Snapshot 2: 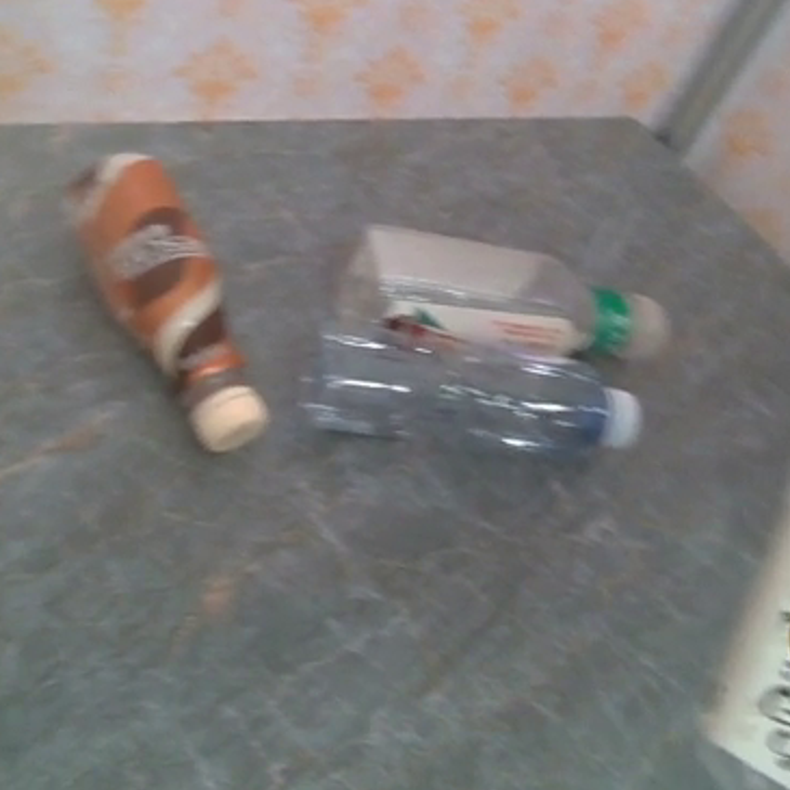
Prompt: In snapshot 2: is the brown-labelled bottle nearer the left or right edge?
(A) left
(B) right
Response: A

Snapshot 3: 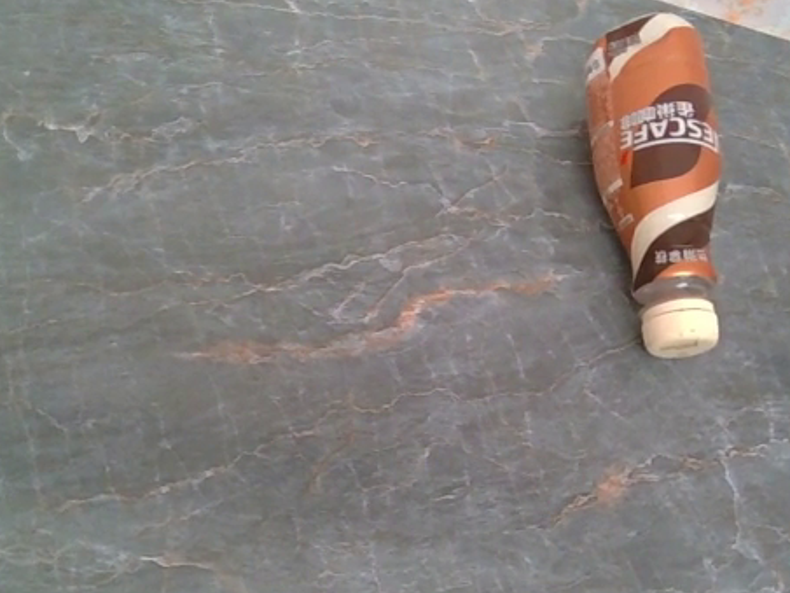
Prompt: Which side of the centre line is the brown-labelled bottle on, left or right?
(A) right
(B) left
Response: A

